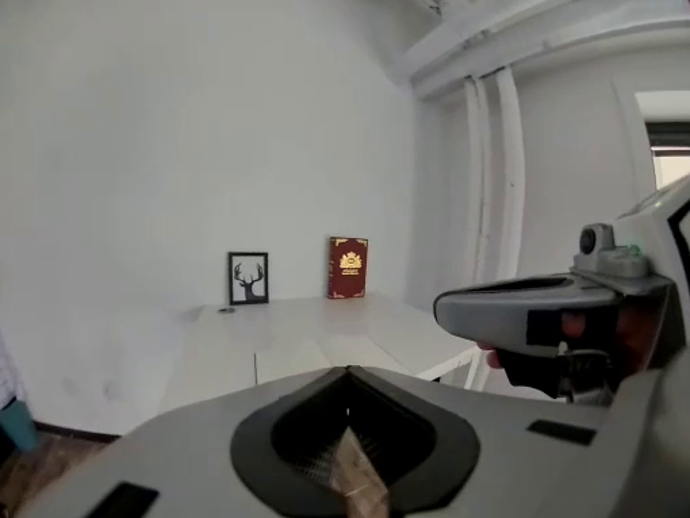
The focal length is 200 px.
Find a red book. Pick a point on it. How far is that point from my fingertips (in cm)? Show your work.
Where the fingertips would meet: at (354, 357), depth ~ 11.0 cm
Red book: at (348, 253), depth ~ 88.6 cm
Ahead = object depth - fingertip depth = 88.6 - 11.0 = 77.6 cm
Right of the fingertips ~ 2.6 cm
Down from the fingertips ~ -9.6 cm
Straight-line distance = sqrt(ahead**2 + right**2 + down**2) = sqrt(77.6**2 + 2.6**2 + (-9.6)**2) = 78.2 cm
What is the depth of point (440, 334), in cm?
54.7
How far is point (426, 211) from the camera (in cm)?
112.7
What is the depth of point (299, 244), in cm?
82.6
